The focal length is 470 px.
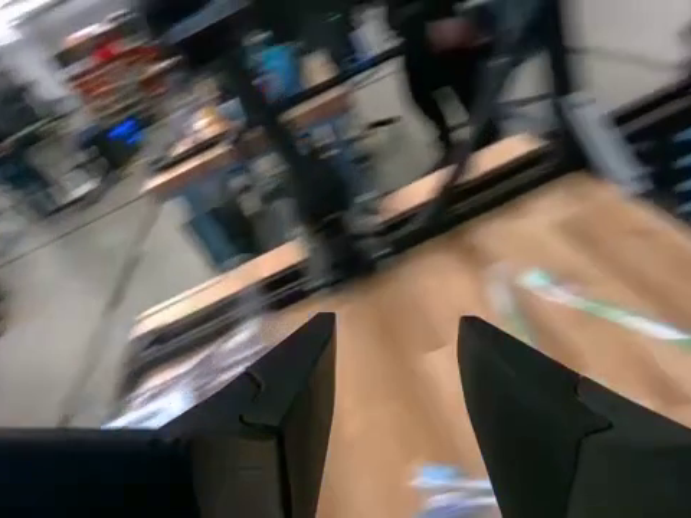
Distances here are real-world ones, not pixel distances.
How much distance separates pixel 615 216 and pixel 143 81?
574.1 cm

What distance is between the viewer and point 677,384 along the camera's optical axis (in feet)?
1.212

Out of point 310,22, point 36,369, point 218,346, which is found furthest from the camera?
point 36,369

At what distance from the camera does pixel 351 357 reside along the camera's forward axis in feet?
1.827

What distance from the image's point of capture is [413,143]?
3.113 meters

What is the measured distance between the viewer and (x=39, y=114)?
16.627 feet

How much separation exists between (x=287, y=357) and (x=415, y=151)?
3.041 m

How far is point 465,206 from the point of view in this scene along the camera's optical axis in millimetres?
675

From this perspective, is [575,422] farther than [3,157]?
No

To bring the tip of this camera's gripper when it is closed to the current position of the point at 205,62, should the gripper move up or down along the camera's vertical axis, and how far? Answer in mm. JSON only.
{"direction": "up", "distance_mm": 149}

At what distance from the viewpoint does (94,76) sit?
510.9 centimetres

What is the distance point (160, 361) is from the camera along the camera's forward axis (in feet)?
2.304

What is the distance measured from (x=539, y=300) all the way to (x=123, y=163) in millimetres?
5931

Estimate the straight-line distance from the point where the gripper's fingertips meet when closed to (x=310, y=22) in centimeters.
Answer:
21.2

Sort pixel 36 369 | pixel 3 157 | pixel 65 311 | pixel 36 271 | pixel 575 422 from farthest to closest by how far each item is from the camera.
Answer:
1. pixel 3 157
2. pixel 36 271
3. pixel 65 311
4. pixel 36 369
5. pixel 575 422

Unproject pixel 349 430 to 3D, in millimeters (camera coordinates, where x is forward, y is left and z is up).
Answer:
(474, -4, -176)

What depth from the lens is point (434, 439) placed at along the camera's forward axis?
42.6 cm

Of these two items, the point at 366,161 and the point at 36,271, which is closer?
the point at 366,161

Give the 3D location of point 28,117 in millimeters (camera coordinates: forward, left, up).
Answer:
(5035, 3390, 1517)

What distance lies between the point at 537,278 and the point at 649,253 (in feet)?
0.382

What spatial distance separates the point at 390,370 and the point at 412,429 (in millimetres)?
82

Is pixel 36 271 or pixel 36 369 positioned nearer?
pixel 36 369

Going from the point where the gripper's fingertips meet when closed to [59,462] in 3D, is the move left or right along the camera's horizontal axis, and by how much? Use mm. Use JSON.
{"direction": "left", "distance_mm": 34}

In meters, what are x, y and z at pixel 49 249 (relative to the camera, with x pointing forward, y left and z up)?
(4.740, 2.977, 0.095)

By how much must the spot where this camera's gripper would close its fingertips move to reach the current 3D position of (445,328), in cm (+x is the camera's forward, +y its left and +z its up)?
(42.0, -10.2, -6.0)

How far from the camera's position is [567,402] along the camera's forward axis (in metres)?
0.065

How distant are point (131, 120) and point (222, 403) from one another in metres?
6.078
